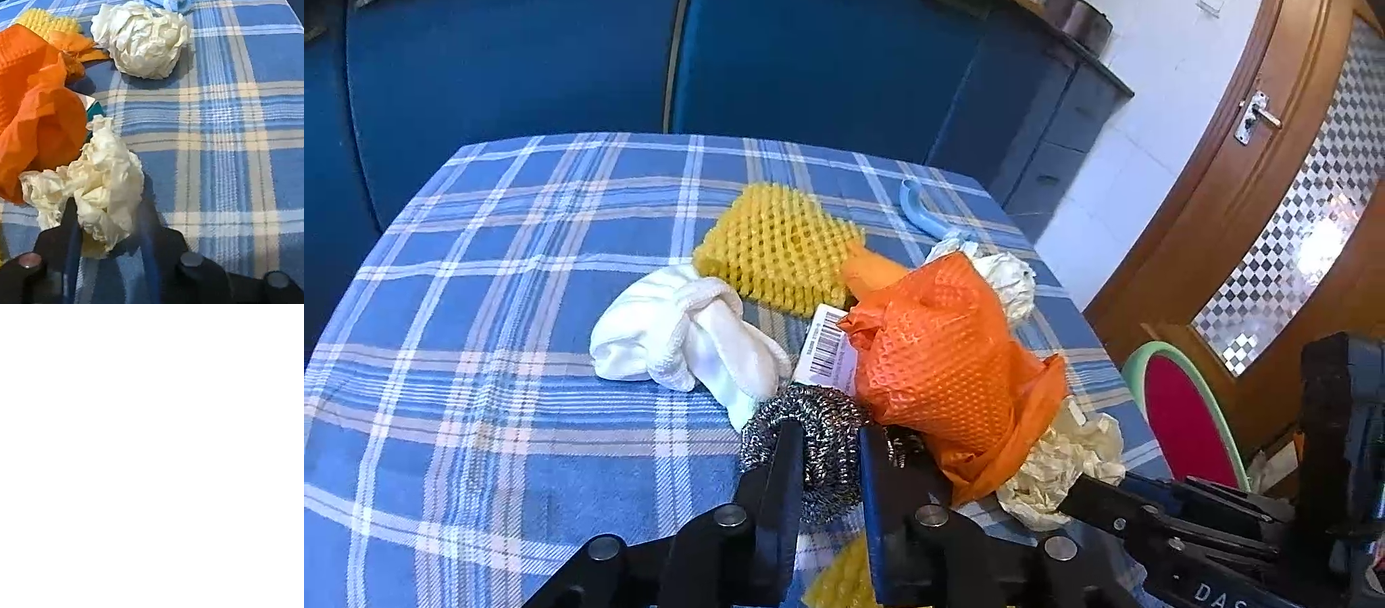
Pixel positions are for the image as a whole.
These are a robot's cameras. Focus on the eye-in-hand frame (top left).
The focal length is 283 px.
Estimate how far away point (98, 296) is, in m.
0.117
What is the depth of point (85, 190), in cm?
11.1
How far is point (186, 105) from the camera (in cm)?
17.0
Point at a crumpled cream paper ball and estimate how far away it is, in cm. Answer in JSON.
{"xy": [99, 180], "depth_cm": 11.3}
